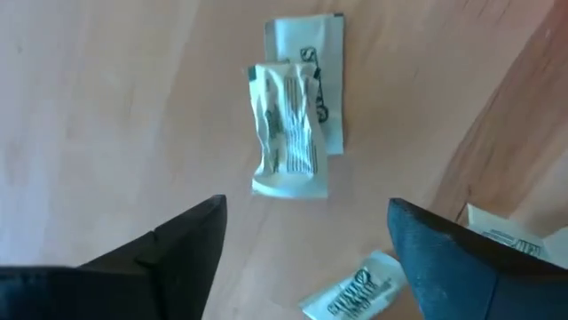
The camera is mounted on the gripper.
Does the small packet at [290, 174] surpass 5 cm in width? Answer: No
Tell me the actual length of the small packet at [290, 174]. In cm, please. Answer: 6.1
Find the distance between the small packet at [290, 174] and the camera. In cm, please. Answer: 13.5
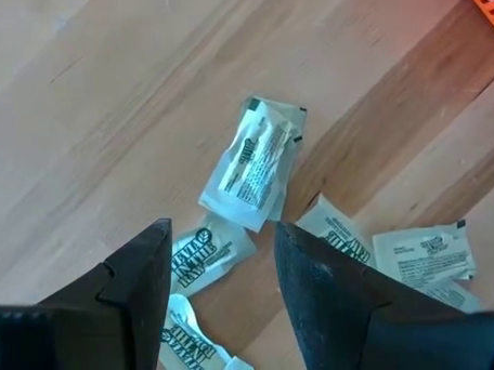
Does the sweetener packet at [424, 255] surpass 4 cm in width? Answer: No
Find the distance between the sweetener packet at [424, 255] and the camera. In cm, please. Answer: 18.2
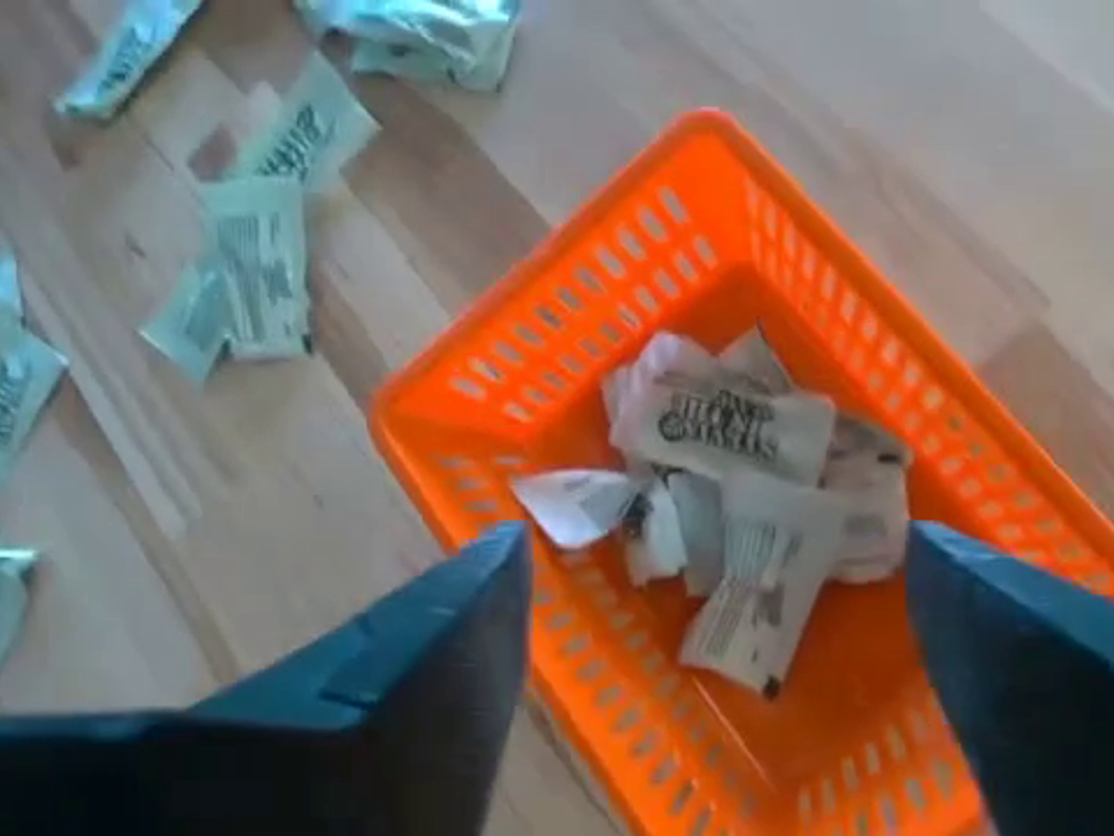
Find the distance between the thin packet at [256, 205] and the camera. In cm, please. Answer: 25.7
